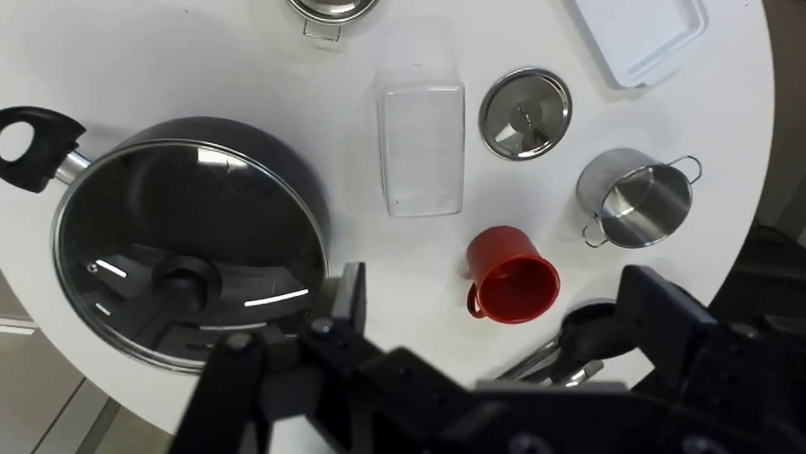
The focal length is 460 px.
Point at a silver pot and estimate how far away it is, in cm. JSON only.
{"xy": [633, 190], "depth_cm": 48.1}
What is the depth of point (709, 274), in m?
0.613
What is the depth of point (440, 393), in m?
0.087
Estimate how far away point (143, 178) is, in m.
0.483
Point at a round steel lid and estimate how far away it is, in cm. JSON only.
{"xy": [524, 115], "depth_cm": 49.6}
